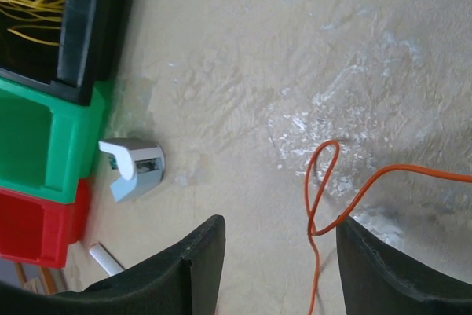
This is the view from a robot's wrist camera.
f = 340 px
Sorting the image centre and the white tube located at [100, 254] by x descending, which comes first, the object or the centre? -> the centre
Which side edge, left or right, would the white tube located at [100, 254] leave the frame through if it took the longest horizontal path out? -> right
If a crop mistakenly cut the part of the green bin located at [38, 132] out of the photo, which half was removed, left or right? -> left
